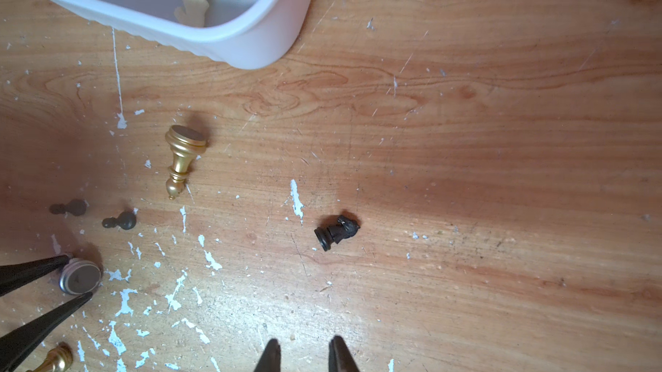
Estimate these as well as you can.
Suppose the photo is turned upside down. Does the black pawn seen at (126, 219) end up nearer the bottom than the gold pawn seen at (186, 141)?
no
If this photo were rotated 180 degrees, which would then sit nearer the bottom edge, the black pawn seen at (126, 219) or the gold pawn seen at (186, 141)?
the gold pawn
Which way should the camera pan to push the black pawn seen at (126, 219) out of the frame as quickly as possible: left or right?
right
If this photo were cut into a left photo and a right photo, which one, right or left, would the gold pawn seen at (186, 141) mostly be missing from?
right
